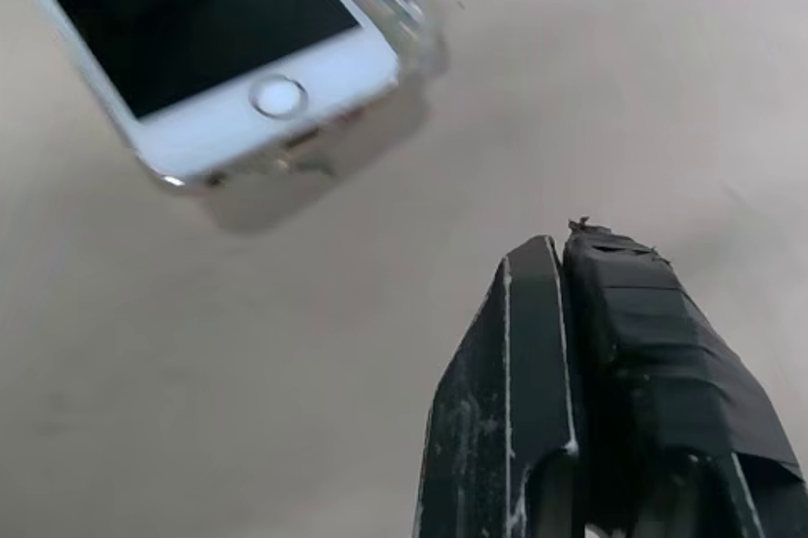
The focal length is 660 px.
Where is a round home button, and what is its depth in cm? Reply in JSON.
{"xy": [277, 97], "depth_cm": 13.4}
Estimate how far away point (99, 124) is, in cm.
13.7
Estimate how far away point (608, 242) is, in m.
0.086
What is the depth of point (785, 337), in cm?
14.7
